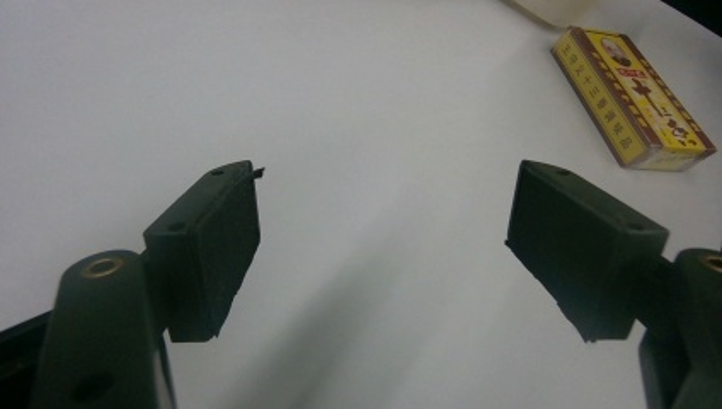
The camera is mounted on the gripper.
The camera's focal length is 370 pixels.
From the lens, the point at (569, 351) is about 161 mm away.
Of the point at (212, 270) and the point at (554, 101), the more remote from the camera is the point at (554, 101).
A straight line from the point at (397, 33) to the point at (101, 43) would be 177 mm long.
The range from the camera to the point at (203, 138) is 170 mm.
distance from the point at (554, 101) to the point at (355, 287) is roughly 211 mm
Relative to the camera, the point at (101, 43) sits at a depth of 184 mm.
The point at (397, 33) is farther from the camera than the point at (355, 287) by 107 mm.
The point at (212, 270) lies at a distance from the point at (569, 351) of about 157 mm.
